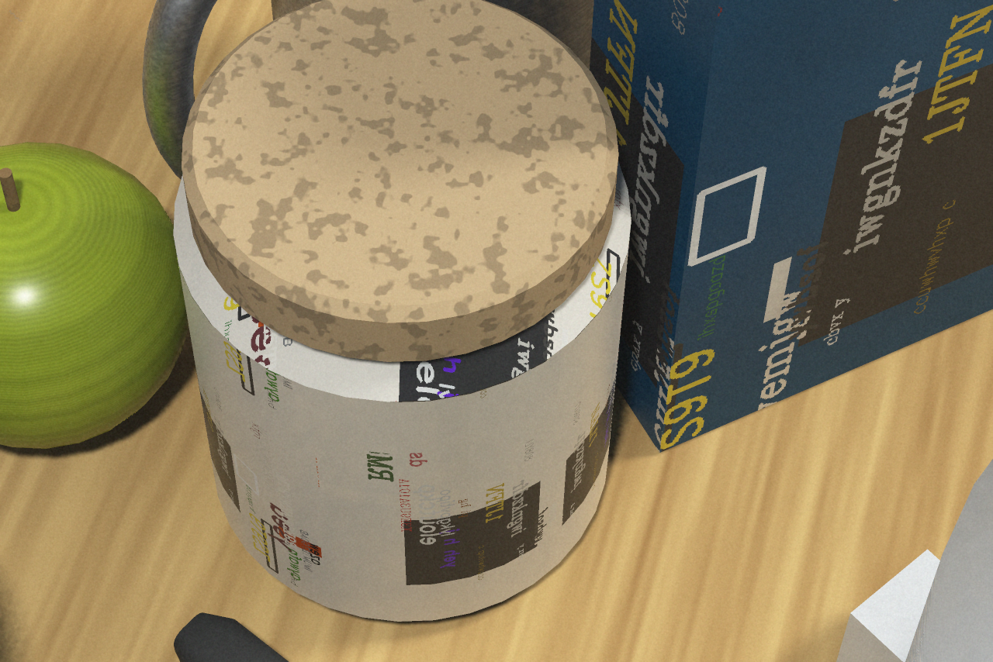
direct distance the jar at 404,299–the point at 935,535 = 148 millimetres
direct distance the point at 173,284–the point at 805,469 = 135 millimetres
direct distance the point at 368,173–the point at 462,53 = 31 millimetres
direct distance the point at 565,331–the point at 805,298 = 81 millimetres
depth to the jar at 404,299 = 365 millimetres
distance camera to the point at 805,469 = 468 millimetres
nearest to cam (the point at 805,298|the point at 565,331) = The point at 565,331
